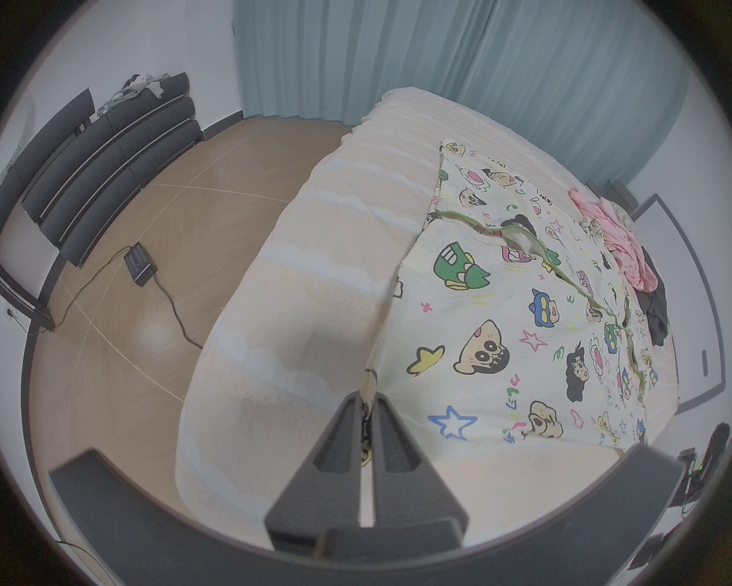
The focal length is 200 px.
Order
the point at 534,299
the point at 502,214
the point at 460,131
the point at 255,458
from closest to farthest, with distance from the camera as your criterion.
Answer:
the point at 255,458
the point at 534,299
the point at 502,214
the point at 460,131

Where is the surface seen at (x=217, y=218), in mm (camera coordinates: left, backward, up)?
(598, -660, 304)

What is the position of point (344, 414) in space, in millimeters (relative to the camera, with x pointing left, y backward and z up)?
(8, -72, -49)

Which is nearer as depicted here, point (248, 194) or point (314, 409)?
point (314, 409)

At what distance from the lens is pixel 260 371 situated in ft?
0.328

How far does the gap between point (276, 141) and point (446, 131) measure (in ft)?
3.779

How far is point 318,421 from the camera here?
0.303 ft

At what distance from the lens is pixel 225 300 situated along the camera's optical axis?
0.525m

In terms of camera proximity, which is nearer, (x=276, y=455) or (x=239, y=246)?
(x=276, y=455)

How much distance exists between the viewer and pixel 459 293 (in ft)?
0.459

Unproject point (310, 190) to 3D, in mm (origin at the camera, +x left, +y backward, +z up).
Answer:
(55, -185, 106)

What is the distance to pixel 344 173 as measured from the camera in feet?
0.667

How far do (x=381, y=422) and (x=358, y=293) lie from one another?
82mm

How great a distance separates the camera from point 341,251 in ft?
0.486

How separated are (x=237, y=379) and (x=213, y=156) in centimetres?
146.3

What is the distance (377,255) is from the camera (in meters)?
0.150

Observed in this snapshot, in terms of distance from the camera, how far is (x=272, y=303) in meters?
0.121

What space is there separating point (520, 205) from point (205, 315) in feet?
2.562

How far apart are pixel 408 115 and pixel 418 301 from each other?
507 millimetres

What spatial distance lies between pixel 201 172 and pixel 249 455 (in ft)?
4.376

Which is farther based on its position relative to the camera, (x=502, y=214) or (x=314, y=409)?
(x=502, y=214)

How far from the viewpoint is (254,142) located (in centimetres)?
98.0

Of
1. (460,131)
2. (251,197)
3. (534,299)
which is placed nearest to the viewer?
(534,299)
